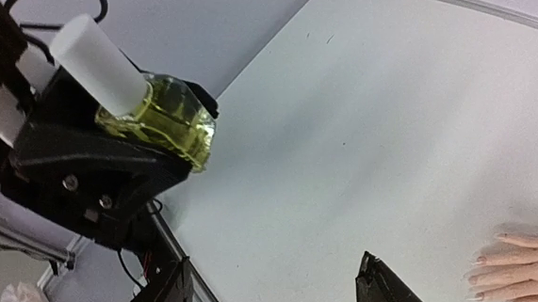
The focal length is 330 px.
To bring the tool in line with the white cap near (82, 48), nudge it left.
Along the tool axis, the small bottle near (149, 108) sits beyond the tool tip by 2.7 cm.
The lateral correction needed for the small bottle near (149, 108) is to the left.
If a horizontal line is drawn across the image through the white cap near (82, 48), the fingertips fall below it.
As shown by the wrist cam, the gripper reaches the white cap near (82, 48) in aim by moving up.
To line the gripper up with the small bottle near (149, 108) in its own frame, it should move 4.2 cm left and 4.4 cm up.
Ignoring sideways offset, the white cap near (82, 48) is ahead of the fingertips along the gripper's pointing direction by 1.6 cm.
